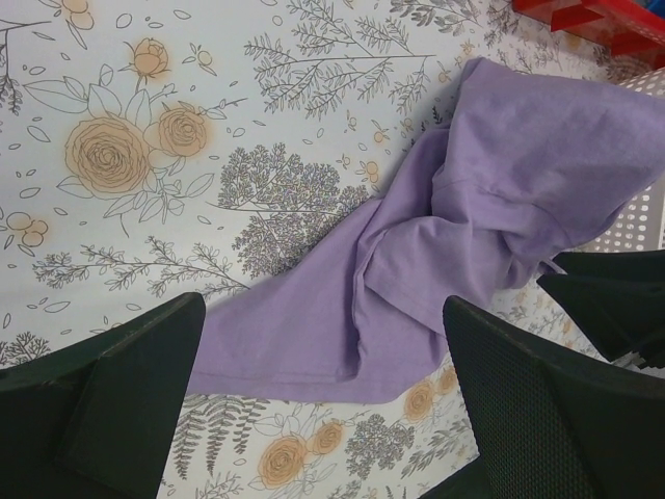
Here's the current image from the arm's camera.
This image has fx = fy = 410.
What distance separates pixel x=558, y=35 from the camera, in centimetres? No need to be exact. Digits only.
43
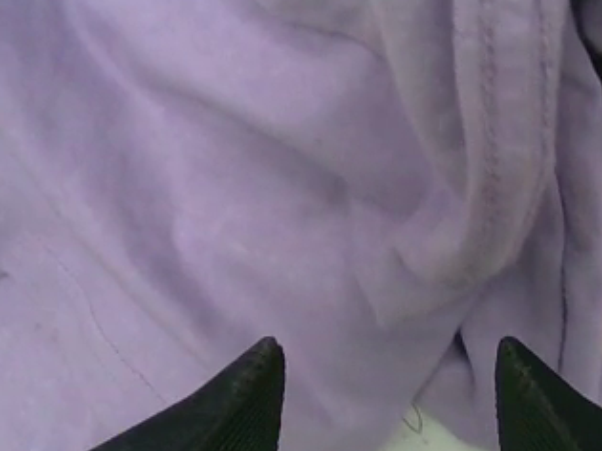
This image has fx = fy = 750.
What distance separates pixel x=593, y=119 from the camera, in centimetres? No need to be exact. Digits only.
14
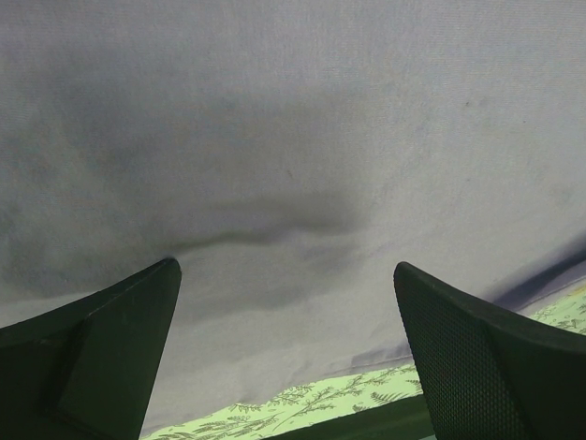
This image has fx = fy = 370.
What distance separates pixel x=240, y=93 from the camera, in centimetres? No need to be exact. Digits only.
11
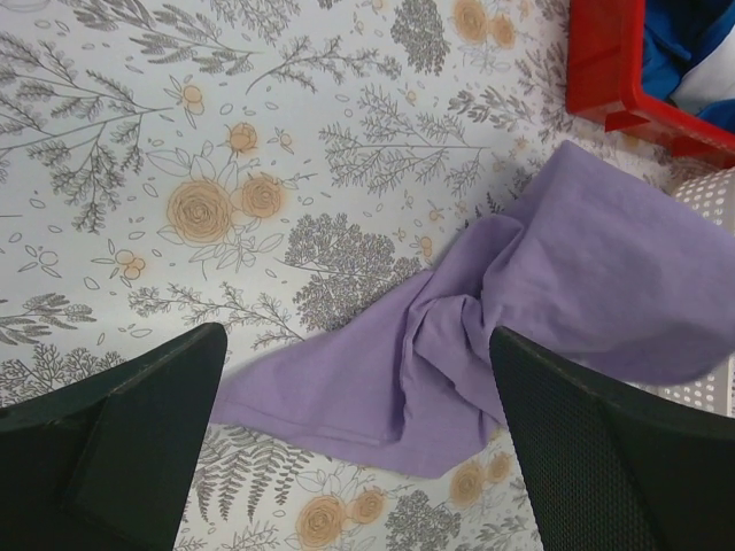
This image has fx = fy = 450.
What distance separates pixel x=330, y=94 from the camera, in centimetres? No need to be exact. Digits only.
32
